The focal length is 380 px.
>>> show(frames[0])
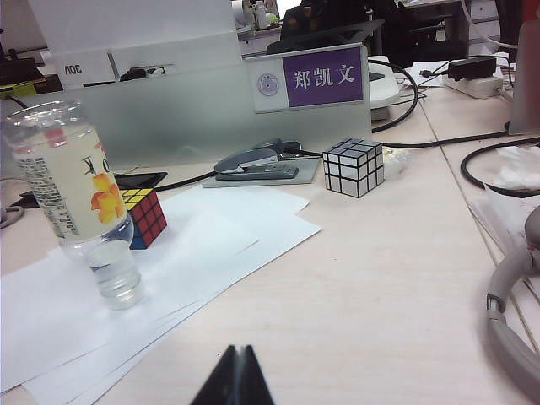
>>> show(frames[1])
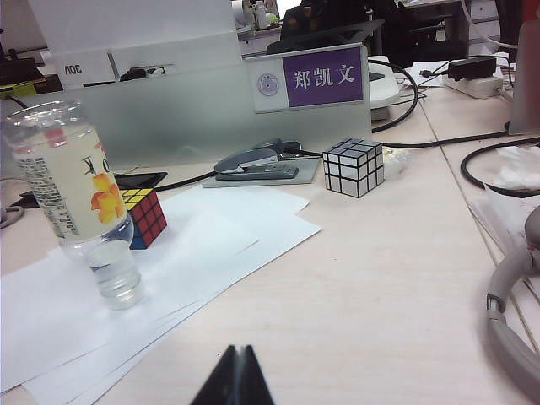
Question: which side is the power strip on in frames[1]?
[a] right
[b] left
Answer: a

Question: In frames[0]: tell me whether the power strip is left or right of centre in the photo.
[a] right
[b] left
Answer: a

